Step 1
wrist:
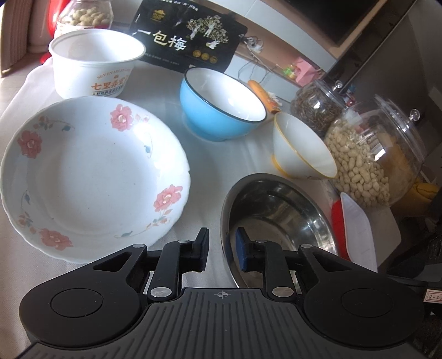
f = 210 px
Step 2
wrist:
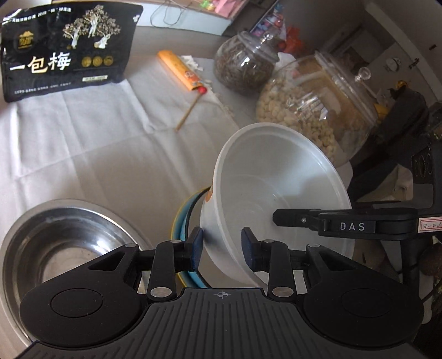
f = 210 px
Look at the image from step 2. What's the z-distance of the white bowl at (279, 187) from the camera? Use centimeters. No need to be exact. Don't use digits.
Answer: Twenty centimetres
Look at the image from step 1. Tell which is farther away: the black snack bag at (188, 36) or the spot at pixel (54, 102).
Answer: The black snack bag at (188, 36)
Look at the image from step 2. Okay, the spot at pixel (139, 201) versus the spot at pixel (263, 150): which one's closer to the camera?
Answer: The spot at pixel (263, 150)
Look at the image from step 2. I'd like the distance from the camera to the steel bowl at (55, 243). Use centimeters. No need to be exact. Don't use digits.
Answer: Sixteen centimetres
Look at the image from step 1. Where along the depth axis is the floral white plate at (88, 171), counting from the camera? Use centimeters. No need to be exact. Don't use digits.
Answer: Eighteen centimetres
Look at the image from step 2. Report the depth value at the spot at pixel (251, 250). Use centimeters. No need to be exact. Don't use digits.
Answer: Eleven centimetres
